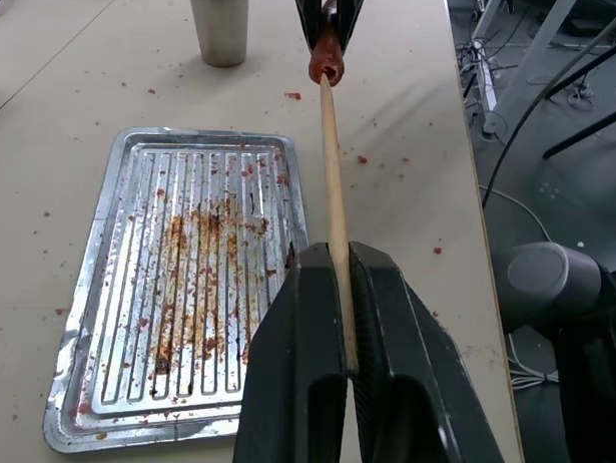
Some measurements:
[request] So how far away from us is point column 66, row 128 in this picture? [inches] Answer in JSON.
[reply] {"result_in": 13.2}
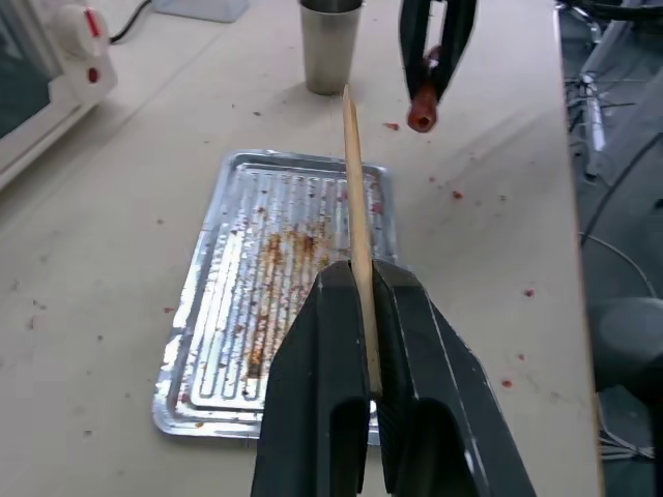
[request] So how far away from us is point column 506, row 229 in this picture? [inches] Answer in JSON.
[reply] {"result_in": 12.3}
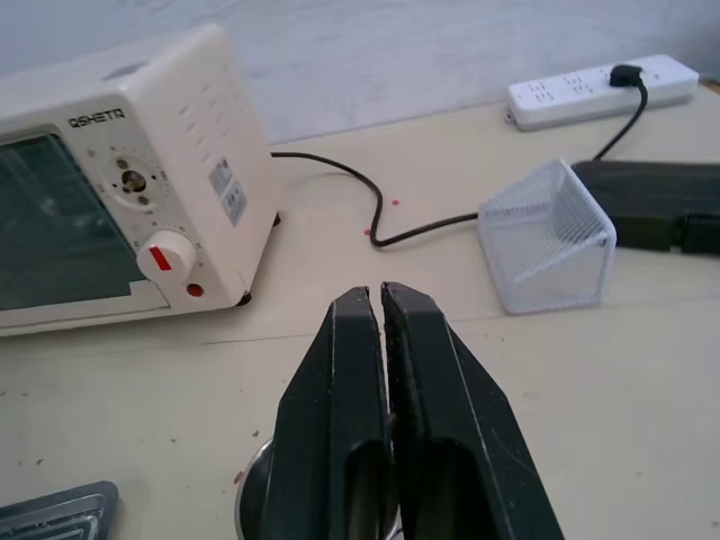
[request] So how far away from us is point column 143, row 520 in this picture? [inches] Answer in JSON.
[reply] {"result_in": 10.7}
